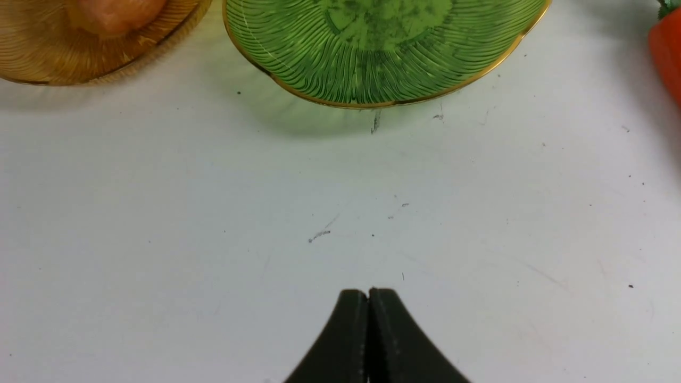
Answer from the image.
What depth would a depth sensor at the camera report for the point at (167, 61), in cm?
41.4
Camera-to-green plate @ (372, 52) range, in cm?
37.6
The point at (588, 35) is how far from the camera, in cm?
34.9
